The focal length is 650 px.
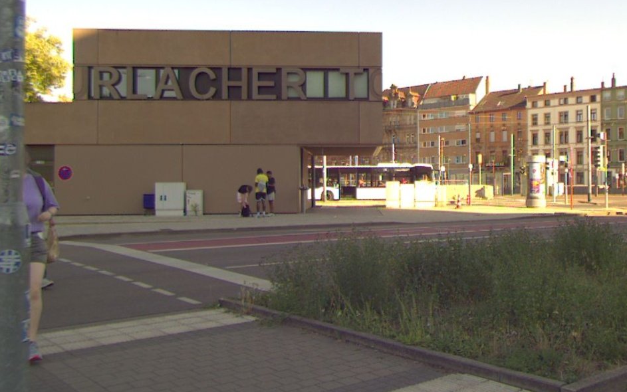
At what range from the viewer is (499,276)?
21.5 ft

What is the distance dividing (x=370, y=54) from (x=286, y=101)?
160 inches

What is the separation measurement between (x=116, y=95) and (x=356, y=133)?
32.9ft

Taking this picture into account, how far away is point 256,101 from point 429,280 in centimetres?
2176

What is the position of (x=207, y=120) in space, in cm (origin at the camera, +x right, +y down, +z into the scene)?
(-435, -306, 2839)

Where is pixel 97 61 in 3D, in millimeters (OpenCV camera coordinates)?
(-8845, -5410, 28607)

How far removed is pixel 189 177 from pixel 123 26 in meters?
6.60

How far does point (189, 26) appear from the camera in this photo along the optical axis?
28.3 meters

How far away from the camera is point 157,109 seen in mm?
28541

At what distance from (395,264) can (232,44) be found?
857 inches

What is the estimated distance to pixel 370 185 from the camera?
51737 millimetres

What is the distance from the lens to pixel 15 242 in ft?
9.74

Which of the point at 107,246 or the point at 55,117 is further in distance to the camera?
the point at 55,117

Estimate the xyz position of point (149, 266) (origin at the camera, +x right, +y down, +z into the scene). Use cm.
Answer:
(-256, 106, 1095)

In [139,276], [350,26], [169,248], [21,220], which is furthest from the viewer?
[350,26]

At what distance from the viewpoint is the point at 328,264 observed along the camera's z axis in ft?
23.6

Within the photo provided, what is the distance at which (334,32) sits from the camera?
27.9 meters

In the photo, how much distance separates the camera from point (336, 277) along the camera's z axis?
278 inches

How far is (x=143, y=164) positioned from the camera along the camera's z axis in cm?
2859

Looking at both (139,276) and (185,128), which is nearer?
(139,276)

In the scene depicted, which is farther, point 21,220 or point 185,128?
point 185,128

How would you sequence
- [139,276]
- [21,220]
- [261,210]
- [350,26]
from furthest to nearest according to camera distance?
[350,26]
[261,210]
[139,276]
[21,220]

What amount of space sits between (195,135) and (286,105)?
3997 mm
